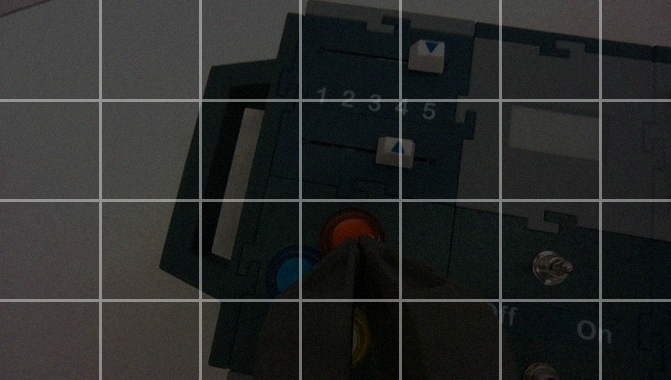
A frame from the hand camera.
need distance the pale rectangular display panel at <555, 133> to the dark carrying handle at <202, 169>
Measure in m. 0.194
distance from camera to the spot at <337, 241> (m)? 0.169
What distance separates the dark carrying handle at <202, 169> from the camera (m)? 0.188
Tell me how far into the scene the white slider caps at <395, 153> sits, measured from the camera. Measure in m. 0.170
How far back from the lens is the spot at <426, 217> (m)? 0.178
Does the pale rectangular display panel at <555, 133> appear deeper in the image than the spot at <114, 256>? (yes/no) No.
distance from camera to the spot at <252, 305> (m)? 0.173
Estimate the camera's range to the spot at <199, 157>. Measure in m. 0.189
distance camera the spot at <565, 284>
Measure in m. 0.170
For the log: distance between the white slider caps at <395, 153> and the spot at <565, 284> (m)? 0.108
